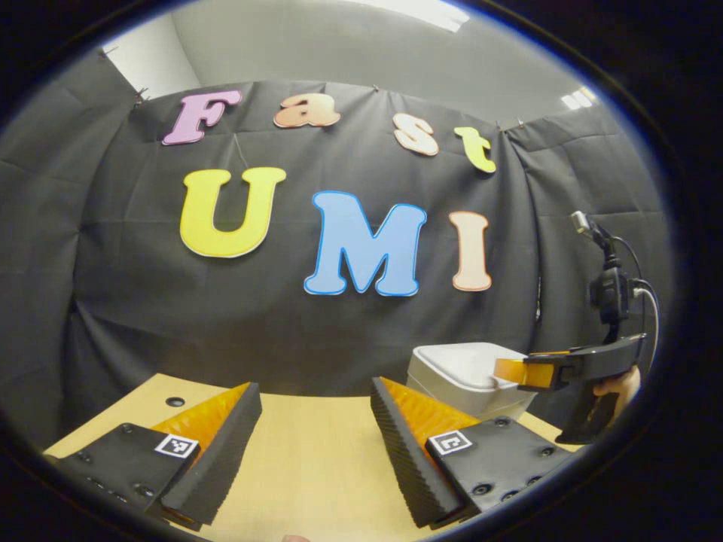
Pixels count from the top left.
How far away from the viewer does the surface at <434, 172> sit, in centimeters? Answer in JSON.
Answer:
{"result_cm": 61.2}
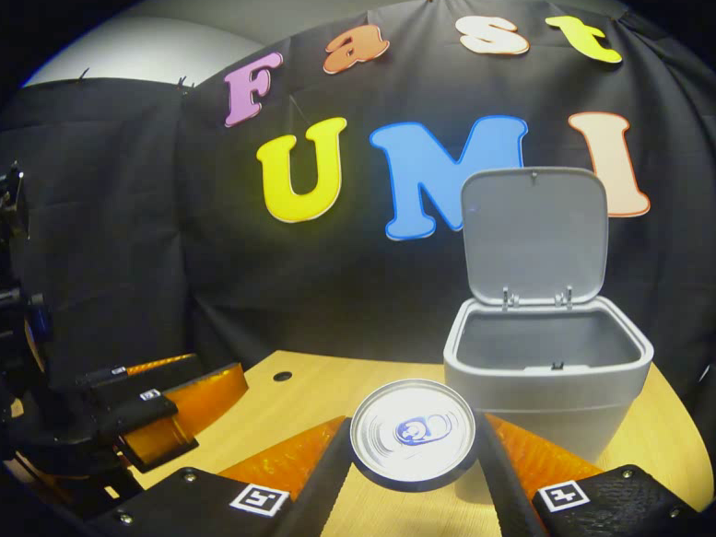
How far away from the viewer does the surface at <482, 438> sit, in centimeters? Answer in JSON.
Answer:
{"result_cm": 10.6}
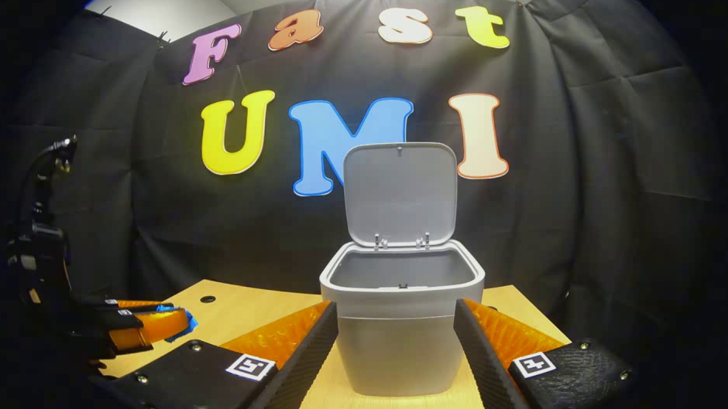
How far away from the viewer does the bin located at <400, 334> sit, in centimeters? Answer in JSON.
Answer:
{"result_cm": 25.2}
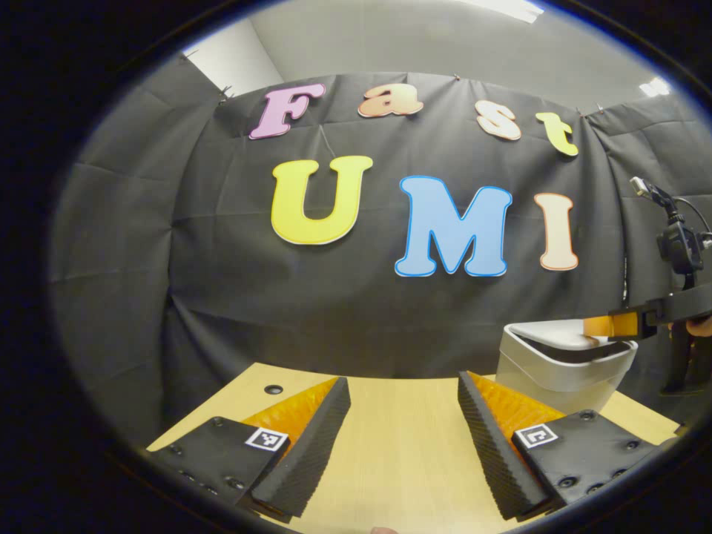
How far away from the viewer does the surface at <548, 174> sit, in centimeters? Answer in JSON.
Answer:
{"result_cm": 45.8}
